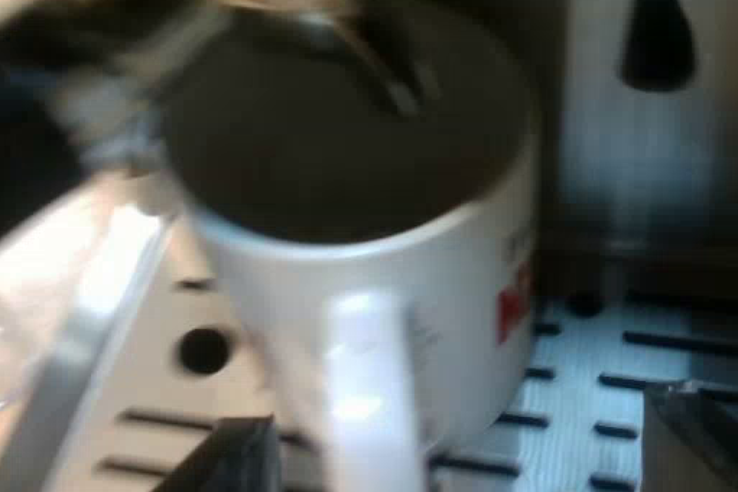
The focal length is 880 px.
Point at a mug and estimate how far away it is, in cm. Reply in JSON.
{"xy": [366, 250], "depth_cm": 16.6}
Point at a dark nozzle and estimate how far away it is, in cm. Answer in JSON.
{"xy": [654, 33], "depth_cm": 15.1}
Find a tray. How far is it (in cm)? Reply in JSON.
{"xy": [727, 365], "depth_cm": 25.3}
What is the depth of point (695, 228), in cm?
26.3
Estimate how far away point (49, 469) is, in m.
0.25
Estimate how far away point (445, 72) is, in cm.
18.1
